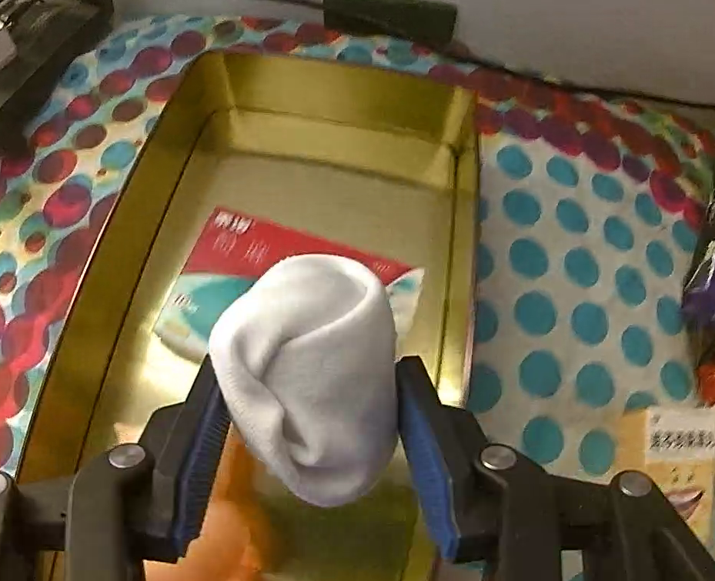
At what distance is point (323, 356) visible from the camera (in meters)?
0.098

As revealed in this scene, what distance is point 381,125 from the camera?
0.261m

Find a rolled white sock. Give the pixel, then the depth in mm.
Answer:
[319, 324], 99 mm

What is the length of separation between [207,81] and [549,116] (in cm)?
22.6

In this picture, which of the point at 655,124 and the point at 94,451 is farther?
the point at 655,124

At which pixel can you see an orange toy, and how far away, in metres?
[228, 555], 0.144 metres

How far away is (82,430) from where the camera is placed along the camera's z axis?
18.3 cm

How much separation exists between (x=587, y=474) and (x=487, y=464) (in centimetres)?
16.3

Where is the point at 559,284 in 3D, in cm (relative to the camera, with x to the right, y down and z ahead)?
(11.1, -0.1, 24.3)

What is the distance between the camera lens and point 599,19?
0.890 ft

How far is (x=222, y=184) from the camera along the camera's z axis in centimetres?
24.8

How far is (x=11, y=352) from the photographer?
0.664 feet

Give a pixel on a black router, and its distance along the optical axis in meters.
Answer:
(40, 52), 0.249 meters

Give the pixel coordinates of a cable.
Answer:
(569,87)

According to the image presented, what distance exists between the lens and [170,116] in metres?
0.209

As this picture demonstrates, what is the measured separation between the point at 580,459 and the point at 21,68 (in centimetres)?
41.8

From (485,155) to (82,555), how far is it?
27.9 cm

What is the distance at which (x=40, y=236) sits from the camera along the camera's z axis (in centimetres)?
23.0

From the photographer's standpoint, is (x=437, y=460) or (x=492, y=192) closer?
(x=437, y=460)

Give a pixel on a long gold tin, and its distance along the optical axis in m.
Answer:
(342, 86), 0.238 m

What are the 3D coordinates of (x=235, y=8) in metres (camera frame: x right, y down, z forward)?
(-0.091, -0.217, 0.309)

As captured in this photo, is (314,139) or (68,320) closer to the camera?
(68,320)
